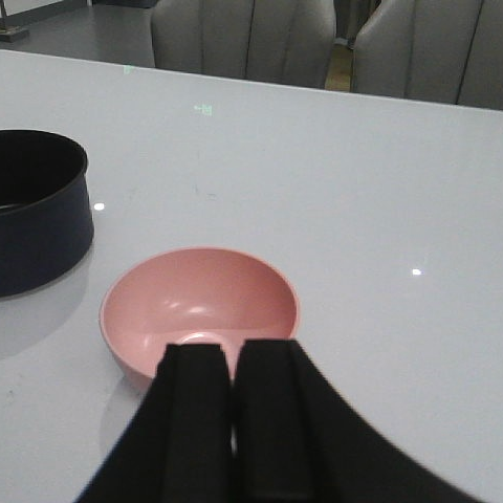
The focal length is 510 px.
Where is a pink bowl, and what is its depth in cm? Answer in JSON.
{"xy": [217, 296], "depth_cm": 40.8}
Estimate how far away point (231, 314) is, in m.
0.402
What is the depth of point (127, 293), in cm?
37.4
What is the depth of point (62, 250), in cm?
45.3
